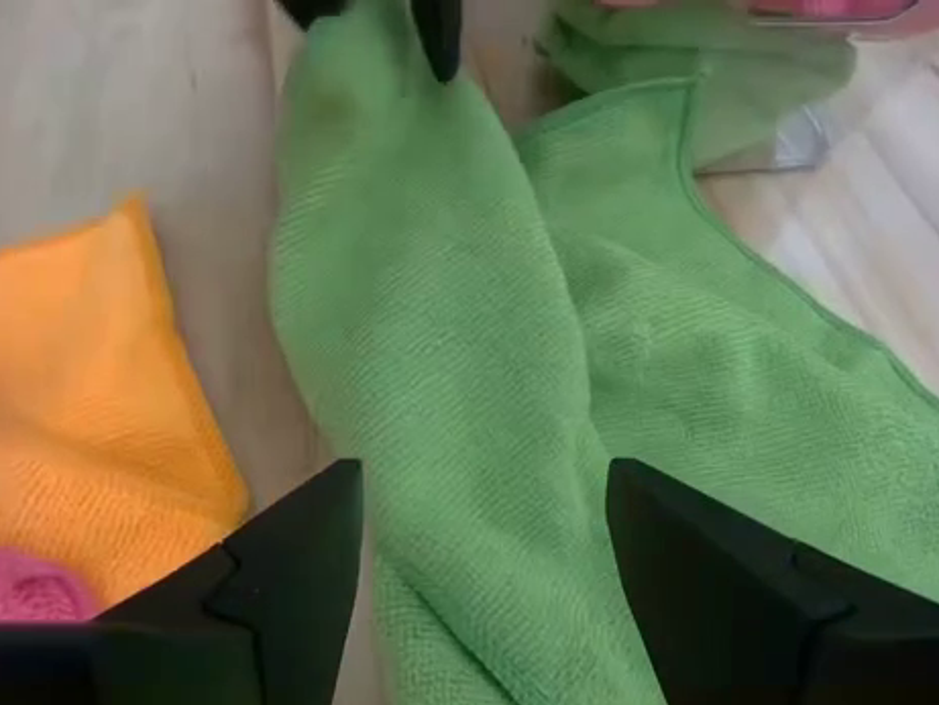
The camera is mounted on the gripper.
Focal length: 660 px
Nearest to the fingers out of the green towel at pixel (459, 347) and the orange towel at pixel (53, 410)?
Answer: The green towel.
